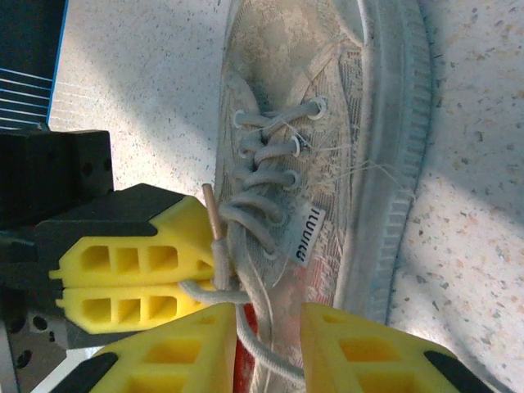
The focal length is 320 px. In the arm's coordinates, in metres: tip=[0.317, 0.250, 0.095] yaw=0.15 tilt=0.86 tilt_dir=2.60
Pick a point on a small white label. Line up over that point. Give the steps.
Small white label: pixel (306, 223)
Where the gripper would land: (342, 291)
Offset right in the image ≈ -0.010 m
Offset up in the image ≈ 0.027 m
Image right, in the arm's axes = (cos(yaw), sin(yaw)) = (cos(0.15), sin(0.15)) = (0.989, 0.149)
Image up, in the arm's axes = (-sin(yaw), cos(yaw)) = (-0.149, 0.989)
Move = offset right × image right + offset up × image up = -0.010 × (0.989, 0.149) + 0.027 × (-0.149, 0.989) = (-0.014, 0.025) m
Target = tip + move = (0.317, 0.250) + (-0.014, 0.025) = (0.303, 0.275) m
Length of the move = √((-0.014)² + 0.025²) = 0.029 m
Lined up already (within 0.02 m)? 0.029 ≥ 0.02, so no
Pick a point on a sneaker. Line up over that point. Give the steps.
Sneaker: pixel (326, 94)
Where the gripper would land: (342, 291)
Offset right in the image ≈ -0.001 m
Offset up in the image ≈ 0.076 m
Image right, in the arm's axes = (cos(yaw), sin(yaw)) = (cos(0.15), sin(0.15)) = (0.989, 0.149)
Image up, in the arm's axes = (-sin(yaw), cos(yaw)) = (-0.149, 0.989)
Move = offset right × image right + offset up × image up = -0.001 × (0.989, 0.149) + 0.076 × (-0.149, 0.989) = (-0.012, 0.075) m
Target = tip + move = (0.317, 0.250) + (-0.012, 0.075) = (0.305, 0.325) m
Length of the move = √((-0.012)² + 0.075²) = 0.076 m
Lined up already (within 0.02 m)? 0.076 ≥ 0.02, so no
